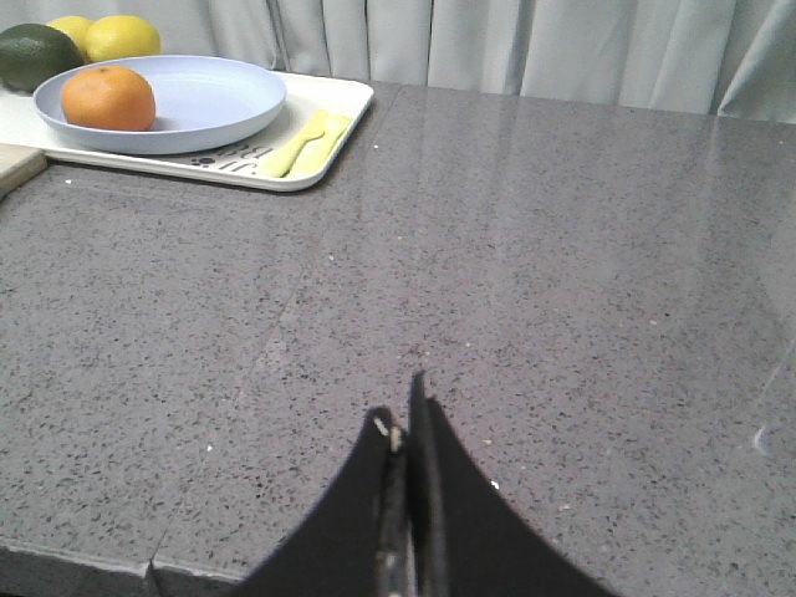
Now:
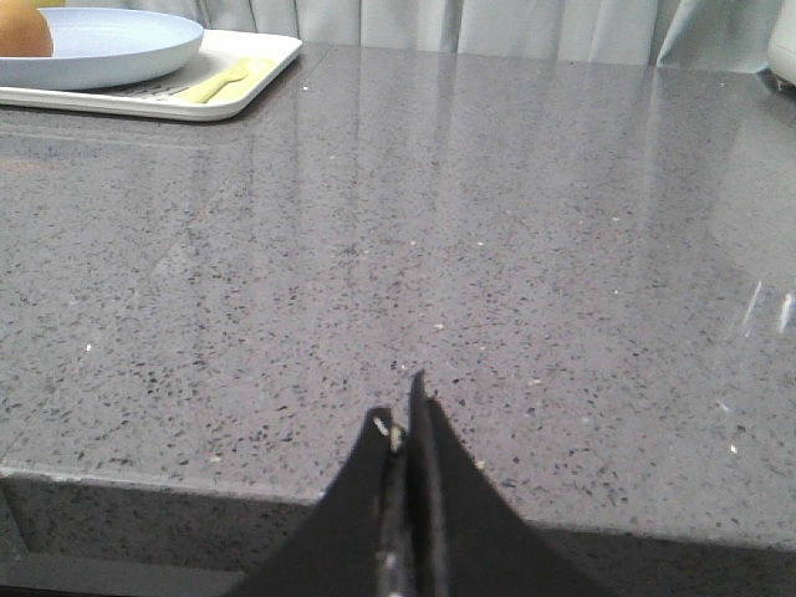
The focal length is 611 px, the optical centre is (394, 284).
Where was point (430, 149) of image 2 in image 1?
[488, 228]
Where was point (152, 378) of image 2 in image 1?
[258, 483]
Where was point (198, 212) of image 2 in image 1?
[286, 302]
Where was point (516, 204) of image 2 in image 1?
[563, 300]
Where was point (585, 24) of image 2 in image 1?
[648, 73]
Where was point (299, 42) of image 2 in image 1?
[370, 92]
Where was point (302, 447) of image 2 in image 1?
hidden
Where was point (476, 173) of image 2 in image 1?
[529, 260]
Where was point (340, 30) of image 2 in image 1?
[408, 70]
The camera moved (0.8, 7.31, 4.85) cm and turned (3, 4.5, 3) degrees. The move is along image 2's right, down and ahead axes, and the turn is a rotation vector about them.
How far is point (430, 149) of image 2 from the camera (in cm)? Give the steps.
In image 1: (488, 228)
Lens distortion: small
Without the rotation = (488, 228) rotated by (-3, -4.5, -3) degrees = (437, 257)
Disparity in y = 257 - 149 = 108 px
Pixels from centre = 257 - 284 = -27 px
Depth = (focal length · move down - pixels from centre · move ahead) / disparity = (611 · 7.31 - (-27) · 4.85) / 108 = (4466.41 - (-130.95)) / 108 = 4597.36 / 108 = 42.6 cm
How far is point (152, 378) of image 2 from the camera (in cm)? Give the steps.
In image 1: (258, 483)
Lens distortion: small
Without the rotation = (258, 483) rotated by (-3, -4.5, -3) degrees = (215, 532)
Disparity in y = 532 - 378 = 154 px
Pixels from centre = 532 - 284 = 248 px
Depth = (focal length · move down - pixels from centre · move ahead) / disparity = (611 · 7.31 - 248 · 4.85) / 154 = (4466.41 - 1202.8) / 154 = 3263.61 / 154 = 21.2 cm
